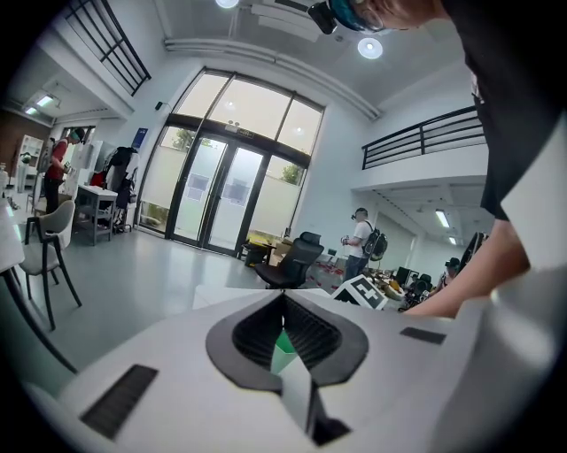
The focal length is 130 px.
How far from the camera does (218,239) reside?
106.21 inches

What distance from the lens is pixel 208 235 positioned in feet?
8.513

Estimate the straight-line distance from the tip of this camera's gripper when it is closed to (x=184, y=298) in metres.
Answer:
1.680

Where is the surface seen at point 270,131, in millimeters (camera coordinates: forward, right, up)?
(2682, -261, 2154)

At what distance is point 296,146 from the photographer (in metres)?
2.885

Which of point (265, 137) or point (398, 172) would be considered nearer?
point (398, 172)

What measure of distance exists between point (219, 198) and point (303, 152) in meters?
2.164

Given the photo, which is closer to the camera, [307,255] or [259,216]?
[307,255]

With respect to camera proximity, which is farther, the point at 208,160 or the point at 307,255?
the point at 208,160

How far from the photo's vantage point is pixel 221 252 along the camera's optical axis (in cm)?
272.0

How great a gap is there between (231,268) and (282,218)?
151.0cm

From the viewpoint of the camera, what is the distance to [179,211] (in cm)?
239.6

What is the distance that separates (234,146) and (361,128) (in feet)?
11.347

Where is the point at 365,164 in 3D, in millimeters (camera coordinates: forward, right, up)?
(2928, 2135, 1573)

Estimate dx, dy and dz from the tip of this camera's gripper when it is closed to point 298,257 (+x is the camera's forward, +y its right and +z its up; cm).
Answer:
(171.4, 21.5, -40.3)

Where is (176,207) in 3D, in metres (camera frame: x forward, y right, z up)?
(2.356, -2.196, 0.373)

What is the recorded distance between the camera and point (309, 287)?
7.743ft

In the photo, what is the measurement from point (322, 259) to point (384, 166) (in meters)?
2.345

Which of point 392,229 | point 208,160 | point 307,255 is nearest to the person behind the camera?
point 307,255

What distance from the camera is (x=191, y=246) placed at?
99.00 inches

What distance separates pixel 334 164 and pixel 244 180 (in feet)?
6.829

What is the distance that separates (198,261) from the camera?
81.86 inches

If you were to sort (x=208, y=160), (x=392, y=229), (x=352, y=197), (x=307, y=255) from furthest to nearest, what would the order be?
1. (x=392, y=229)
2. (x=352, y=197)
3. (x=208, y=160)
4. (x=307, y=255)

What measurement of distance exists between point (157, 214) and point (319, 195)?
3.584 m

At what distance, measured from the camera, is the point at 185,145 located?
2.246 meters

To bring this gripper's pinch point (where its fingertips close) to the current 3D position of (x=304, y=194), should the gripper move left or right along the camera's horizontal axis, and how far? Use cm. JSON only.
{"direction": "right", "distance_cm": 47.1}

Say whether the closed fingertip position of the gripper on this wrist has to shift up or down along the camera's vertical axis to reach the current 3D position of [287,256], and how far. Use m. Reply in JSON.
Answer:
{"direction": "down", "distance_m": 0.404}
